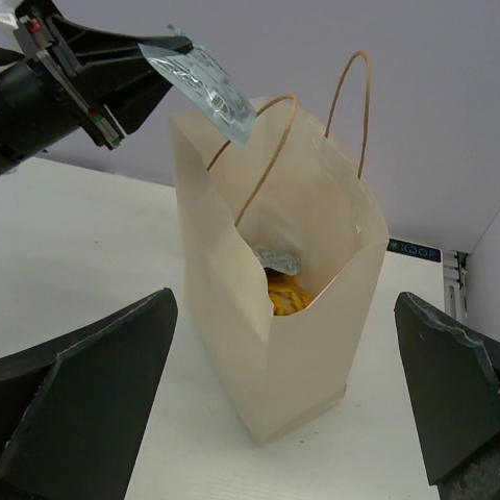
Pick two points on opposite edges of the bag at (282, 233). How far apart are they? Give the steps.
Physical span ≈ 38.5 cm
Edge pixels: (269, 101), (303, 423)
Apparent span = √((303 − 269)² + (423 − 101)²) = 324 px
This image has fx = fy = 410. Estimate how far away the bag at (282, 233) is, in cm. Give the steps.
Depth = focal length × physical span / apparent span = 410 × 38.5 / 324 = 48.7 cm
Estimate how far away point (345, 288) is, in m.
0.325
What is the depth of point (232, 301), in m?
0.330
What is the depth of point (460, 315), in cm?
71.0
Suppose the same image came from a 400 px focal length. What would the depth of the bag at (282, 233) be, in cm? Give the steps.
Depth = focal length × physical span / apparent span = 400 × 38.5 / 324 = 47.5 cm
